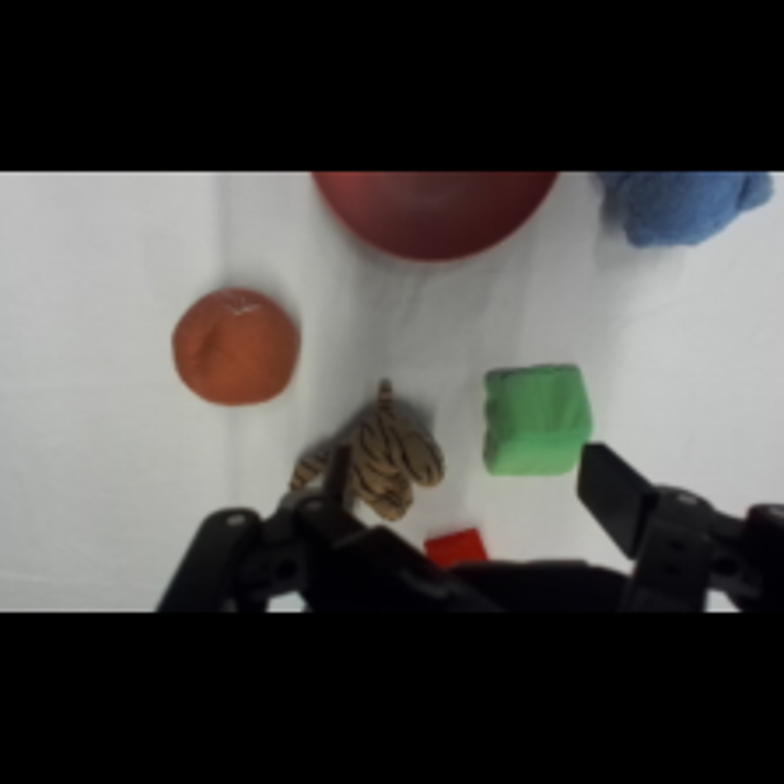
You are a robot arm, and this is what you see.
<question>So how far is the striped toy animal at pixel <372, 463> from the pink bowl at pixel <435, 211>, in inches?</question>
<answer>around 8.3 inches</answer>
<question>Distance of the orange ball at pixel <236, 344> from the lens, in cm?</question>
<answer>around 30.7 centimeters</answer>
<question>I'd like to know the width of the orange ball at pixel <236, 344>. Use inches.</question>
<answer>around 3.6 inches</answer>
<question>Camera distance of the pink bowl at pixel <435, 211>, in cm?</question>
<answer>around 33.7 centimeters</answer>
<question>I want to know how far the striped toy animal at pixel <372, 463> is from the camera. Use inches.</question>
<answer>around 13.7 inches</answer>
